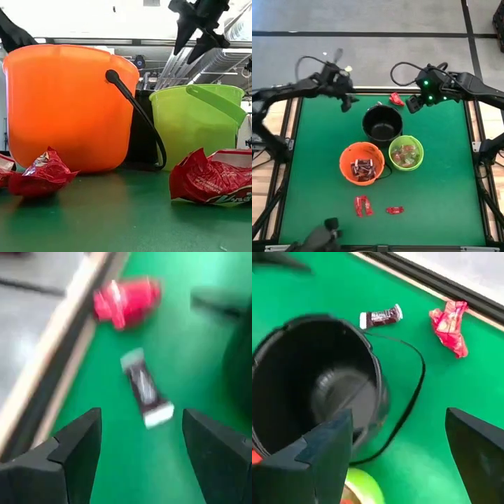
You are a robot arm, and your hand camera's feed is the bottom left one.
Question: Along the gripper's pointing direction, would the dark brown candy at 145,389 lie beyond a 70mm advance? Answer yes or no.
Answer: yes

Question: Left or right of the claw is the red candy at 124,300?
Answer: left

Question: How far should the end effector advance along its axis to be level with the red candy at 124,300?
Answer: around 20.7cm

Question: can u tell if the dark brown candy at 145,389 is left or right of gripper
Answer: right

